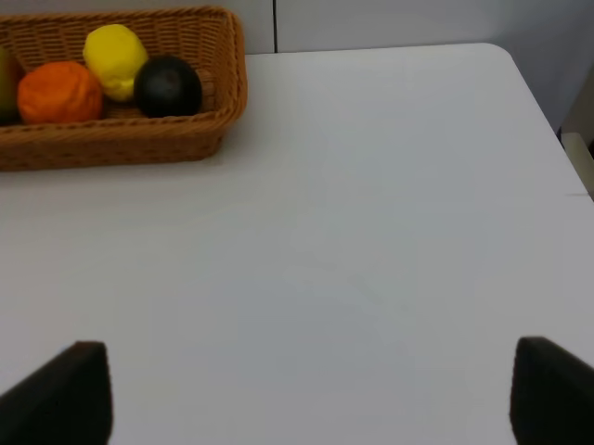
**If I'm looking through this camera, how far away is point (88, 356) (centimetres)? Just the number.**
10.8

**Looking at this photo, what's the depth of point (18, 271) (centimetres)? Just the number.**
44.8

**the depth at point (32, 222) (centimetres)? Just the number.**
48.2

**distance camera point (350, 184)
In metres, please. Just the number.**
0.512

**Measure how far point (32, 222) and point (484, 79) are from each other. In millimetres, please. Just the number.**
480

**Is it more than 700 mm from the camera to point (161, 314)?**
No

